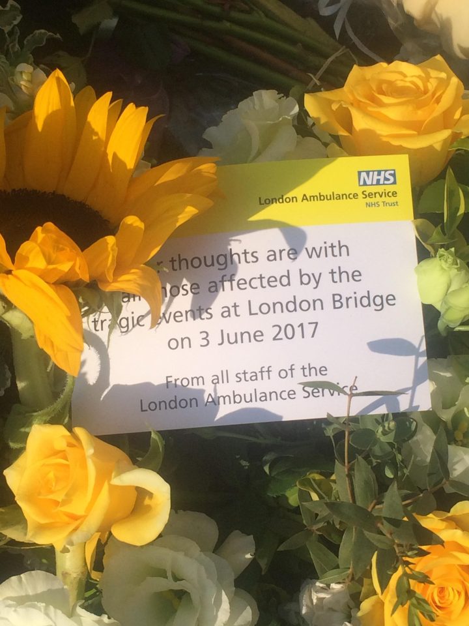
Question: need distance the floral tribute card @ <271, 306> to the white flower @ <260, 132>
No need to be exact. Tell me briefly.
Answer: Looks like 3 inches.

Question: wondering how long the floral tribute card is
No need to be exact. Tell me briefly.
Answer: Roughly 6 inches.

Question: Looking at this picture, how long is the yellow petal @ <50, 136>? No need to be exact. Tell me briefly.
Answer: It comes to about 2 inches.

